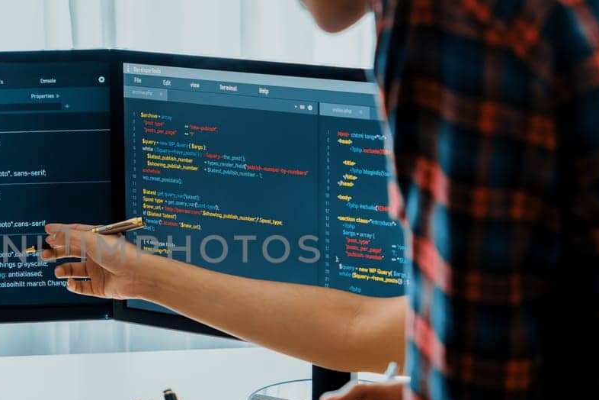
Query: Do you know how wide the stylus pen seen at (102, 231) is? Round it. Don't use digits.
Result: One centimetre
Query: What's the span of the stylus pen seen at (102, 231) along its longest direction? Round it. Don't use digits.
Result: Fourteen centimetres
